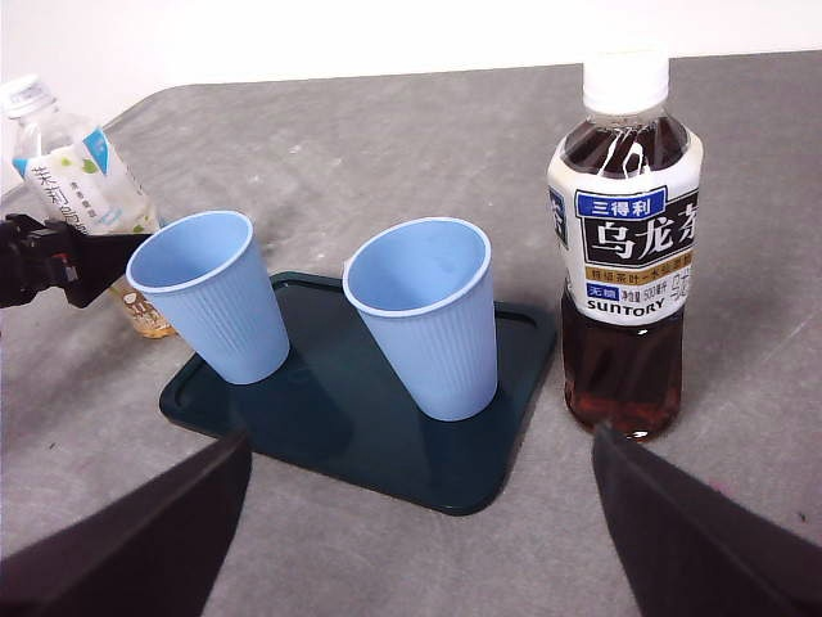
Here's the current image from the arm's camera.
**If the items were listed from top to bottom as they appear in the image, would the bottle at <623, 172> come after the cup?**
no

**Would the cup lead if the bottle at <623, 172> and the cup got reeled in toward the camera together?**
no

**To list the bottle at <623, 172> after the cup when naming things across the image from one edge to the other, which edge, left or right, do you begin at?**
left

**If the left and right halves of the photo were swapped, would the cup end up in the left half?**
no

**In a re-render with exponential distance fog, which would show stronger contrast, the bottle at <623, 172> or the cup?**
the bottle

